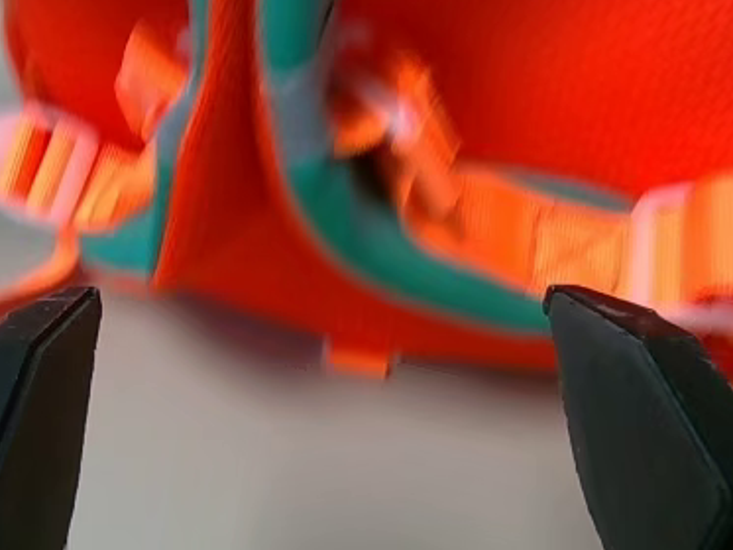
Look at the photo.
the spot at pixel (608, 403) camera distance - 10.8cm
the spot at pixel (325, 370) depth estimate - 25.6cm
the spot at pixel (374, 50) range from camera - 16.3cm
